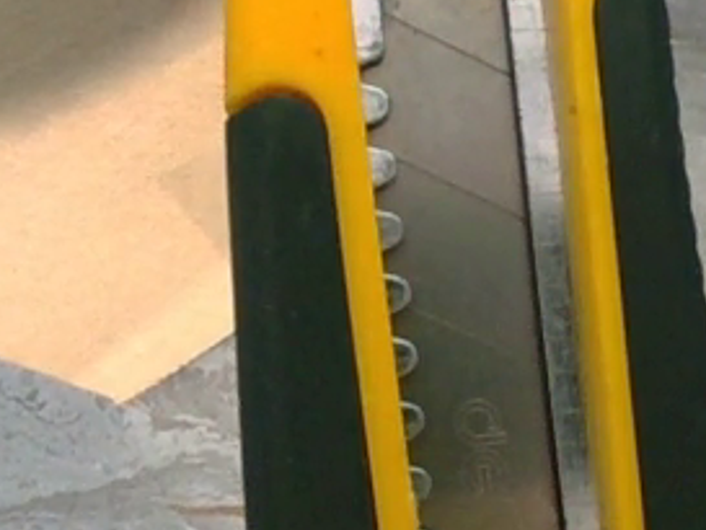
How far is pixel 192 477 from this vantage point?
237mm

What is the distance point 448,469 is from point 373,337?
1.5cm

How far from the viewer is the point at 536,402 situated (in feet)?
0.238

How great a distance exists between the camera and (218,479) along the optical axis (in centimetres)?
23.6

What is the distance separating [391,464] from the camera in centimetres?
6.2

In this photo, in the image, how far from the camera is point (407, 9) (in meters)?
0.075

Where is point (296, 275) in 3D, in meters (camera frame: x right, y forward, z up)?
(-0.003, 0.063, -0.001)

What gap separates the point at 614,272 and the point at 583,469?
1.7 cm

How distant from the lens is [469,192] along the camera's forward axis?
0.074 m

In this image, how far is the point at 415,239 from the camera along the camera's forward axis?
7.4 cm

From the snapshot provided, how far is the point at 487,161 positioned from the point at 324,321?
0.020 metres

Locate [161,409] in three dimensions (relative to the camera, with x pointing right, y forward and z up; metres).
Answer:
(-0.043, 0.243, -0.034)

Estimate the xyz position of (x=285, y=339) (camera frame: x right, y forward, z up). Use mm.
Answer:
(-4, 63, -5)

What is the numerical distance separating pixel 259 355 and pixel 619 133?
27mm

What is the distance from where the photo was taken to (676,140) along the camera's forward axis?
64mm

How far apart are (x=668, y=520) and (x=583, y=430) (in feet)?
0.040

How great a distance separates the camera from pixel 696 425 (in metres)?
0.061
